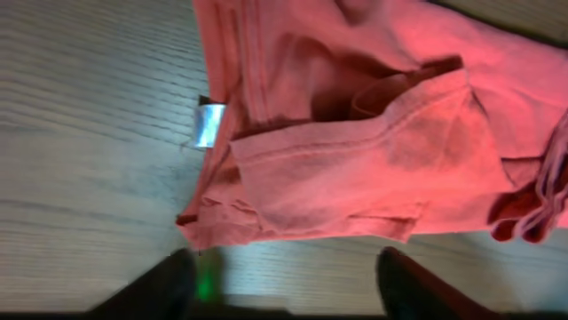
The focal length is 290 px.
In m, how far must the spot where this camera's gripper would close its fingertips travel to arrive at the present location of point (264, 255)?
0.19

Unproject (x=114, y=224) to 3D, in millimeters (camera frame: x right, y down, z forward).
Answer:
(-140, 52, 233)

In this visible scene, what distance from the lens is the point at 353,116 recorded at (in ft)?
0.67

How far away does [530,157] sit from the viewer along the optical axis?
26.4 centimetres

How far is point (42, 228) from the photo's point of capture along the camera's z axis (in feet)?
0.74

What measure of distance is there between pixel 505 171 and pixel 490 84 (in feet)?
0.28

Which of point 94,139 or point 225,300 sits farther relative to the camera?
point 225,300

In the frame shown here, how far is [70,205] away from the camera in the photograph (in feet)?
0.71

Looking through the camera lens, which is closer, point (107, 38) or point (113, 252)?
point (107, 38)

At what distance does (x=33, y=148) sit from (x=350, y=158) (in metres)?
0.21

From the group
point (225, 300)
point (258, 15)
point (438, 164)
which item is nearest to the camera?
point (258, 15)

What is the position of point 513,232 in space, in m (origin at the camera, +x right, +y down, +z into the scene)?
(0.231, 0.073, 0.290)

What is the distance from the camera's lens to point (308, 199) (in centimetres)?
21.0

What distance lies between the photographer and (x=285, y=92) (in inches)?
7.46

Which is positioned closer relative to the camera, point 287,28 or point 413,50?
point 287,28

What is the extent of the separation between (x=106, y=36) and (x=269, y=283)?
257 mm

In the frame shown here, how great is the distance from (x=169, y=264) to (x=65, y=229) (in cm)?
21.1

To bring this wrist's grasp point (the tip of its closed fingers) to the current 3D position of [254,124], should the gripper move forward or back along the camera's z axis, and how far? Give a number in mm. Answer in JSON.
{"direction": "forward", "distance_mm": 99}

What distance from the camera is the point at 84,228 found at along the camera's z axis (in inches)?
9.09

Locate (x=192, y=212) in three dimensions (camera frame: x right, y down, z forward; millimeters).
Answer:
(-77, 43, 235)

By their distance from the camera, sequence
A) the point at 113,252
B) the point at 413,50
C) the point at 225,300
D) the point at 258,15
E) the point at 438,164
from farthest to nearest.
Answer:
the point at 225,300 → the point at 113,252 → the point at 438,164 → the point at 413,50 → the point at 258,15

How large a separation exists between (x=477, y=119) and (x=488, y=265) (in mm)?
230

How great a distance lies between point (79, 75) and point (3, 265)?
187 mm

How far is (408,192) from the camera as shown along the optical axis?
0.763ft

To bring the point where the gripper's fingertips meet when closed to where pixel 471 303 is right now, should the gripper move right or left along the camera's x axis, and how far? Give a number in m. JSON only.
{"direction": "right", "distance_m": 0.040}

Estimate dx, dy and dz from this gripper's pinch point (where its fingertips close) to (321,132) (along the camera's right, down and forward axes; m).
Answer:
(0.025, -0.053, 0.099)

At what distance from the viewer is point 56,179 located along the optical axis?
205mm
